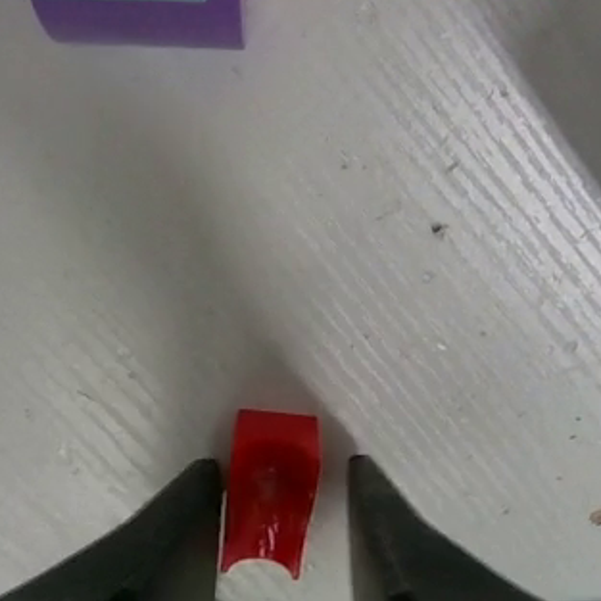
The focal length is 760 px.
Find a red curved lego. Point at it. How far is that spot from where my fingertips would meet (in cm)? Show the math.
Where the fingertips would meet: pixel (284, 474), depth ≈ 14.9 cm
Red curved lego: pixel (275, 452), depth ≈ 14.2 cm
Ahead = object depth − fingertip depth = 14.2 − 14.9 = -0.7 cm
Right of the fingertips ≈ -0.1 cm
Down from the fingertips ≈ -0.5 cm
Straight-line distance = √(ahead² + right² + down²) = √((-0.7)² + (-0.1)² + (-0.5)²) = 0.9 cm
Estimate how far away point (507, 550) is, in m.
0.160
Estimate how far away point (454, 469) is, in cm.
15.3
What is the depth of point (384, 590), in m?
0.083
